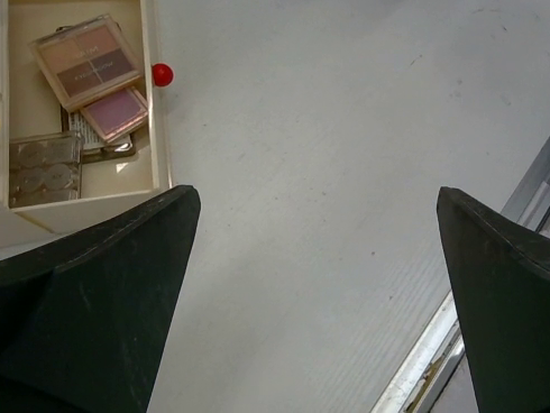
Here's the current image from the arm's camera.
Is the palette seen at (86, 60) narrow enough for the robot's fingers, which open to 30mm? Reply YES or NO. NO
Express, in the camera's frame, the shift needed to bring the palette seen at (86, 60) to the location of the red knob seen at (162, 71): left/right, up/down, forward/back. right: 62mm, then down: 9mm, then back: 0mm
